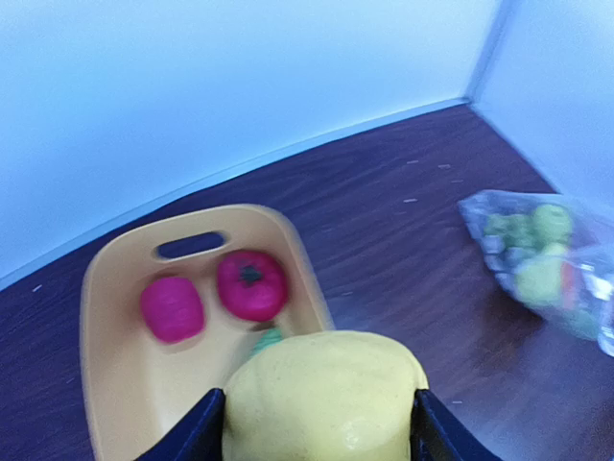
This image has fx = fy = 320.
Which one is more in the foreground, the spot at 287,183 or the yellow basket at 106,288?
yellow basket at 106,288
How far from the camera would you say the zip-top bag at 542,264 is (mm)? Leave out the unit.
330
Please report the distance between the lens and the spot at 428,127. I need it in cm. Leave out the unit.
57.3
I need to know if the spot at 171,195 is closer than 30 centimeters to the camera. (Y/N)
N.
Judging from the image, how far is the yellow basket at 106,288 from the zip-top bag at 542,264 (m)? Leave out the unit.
0.492
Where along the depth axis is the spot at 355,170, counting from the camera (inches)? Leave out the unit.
19.6
